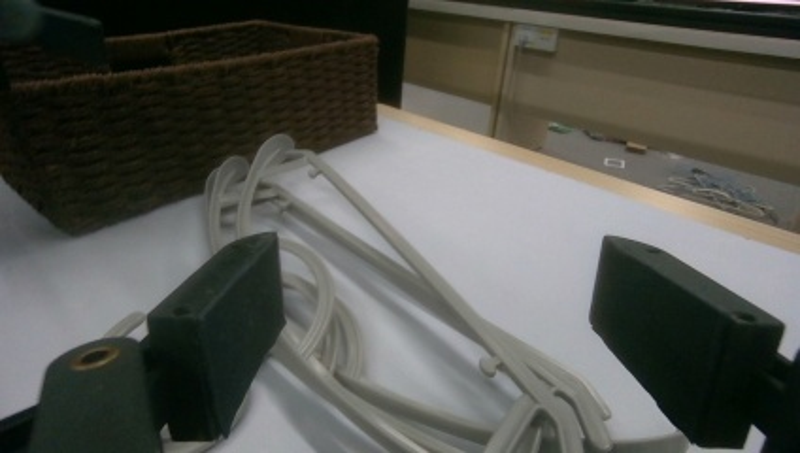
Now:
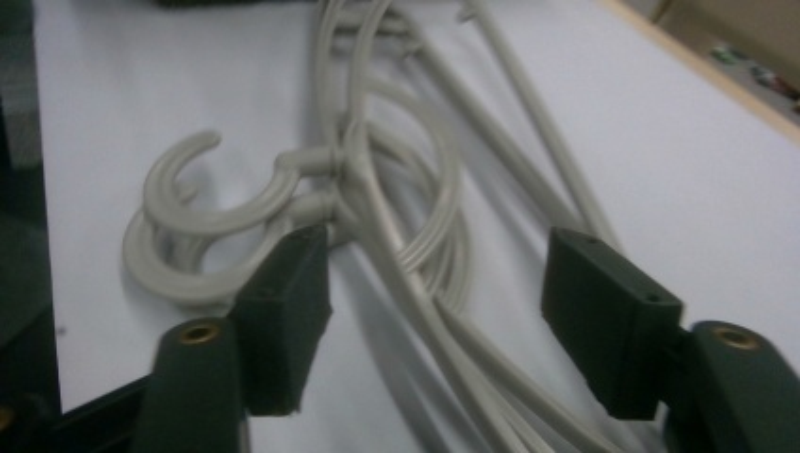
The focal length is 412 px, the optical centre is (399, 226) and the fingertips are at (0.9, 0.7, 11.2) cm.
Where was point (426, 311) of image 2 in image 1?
[327, 381]
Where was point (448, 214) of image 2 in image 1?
[330, 308]
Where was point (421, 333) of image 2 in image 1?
[332, 401]
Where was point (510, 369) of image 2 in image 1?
[408, 403]
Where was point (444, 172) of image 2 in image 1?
[318, 280]
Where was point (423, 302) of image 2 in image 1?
[323, 375]
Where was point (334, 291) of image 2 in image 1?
[262, 398]
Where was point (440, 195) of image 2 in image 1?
[319, 295]
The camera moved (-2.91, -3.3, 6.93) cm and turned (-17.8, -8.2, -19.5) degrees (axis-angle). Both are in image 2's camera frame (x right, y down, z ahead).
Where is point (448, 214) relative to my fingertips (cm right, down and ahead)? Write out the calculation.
Same point in image 1: (330, 308)
Lens distortion: small
Without the rotation = (330, 308) rotated by (17.8, 8.2, 19.5) degrees = (388, 163)
Shift in x = 388 − 448 = -60 px
Pixels from centre = 388 − 399 = -11 px
Depth = (focal length × move right − pixels from centre × move ahead) ÷ shift = (412 × (-2.91) − (-11) × 6.93) ÷ (-60) = (-1198.92 − (-76.23)) ÷ (-60) = -1122.69 ÷ (-60) = 18.7 cm
Right of the camera = (x − centre x) × depth ÷ focal length = (448 − 399) × 18.7 ÷ 412 = 2.2 cm
Down from the camera = (y − centre y) × depth ÷ focal length = (214 − 226) × 18.7 ÷ 412 = -0.5 cm
From the fingertips = (right, down, depth) − fingertips = (2.2, -0.5, 18.7) − (0.9, 0.7, 11.2) = (1.3, -1.2, 7.5) cm
Would the fingertips close on that exact spot? no
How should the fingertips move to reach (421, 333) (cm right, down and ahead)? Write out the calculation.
Same point in image 1: (332, 401)
Lens distortion: small
Without the rotation = (332, 401) rotated by (17.8, 8.2, 19.5) degrees = (364, 244)
Shift in y = 244 − 333 = -89 px
Pixels from centre = 244 − 226 = 18 px
Depth = (focal length × move down − pixels from centre × move ahead) ÷ shift = (412 × (-3.3) − 18 × 6.93) ÷ (-89) = (-1359.6 − 124.74) ÷ (-89) = -1484.34 ÷ (-89) = 16.7 cm
Right of the camera = (x − centre x) × depth ÷ focal length = (421 − 399) × 16.7 ÷ 412 = 0.9 cm
Down from the camera = (y − centre y) × depth ÷ focal length = (333 − 226) × 16.7 ÷ 412 = 4.3 cm
From the fingertips = (right, down, depth) − fingertips = (0.9, 4.3, 16.7) − (0.9, 0.7, 11.2) = (0.0, 3.6, 5.5) cm
Would the fingertips close on that exact spot? no
